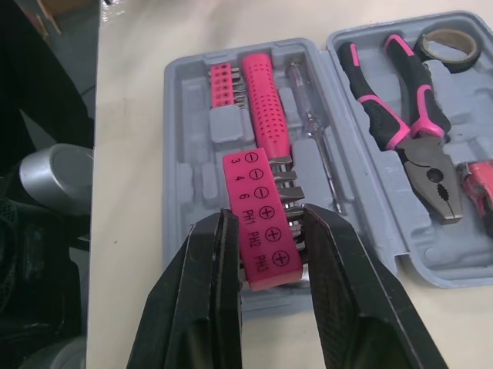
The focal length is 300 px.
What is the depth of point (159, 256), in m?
0.190
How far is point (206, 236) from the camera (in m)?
0.077
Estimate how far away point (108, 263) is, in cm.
19.2
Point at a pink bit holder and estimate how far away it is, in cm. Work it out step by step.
Position in the image: (254, 185)
Opposite edges: (247, 151), (277, 285)
Size in pixels = sqrt((277 - 247)^2 + (285 - 151)^2) = 137 px
True size: about 4.8 cm
Depth = focal length * true size / size in pixels = 300 * 4.8 / 137 = 10.5 cm
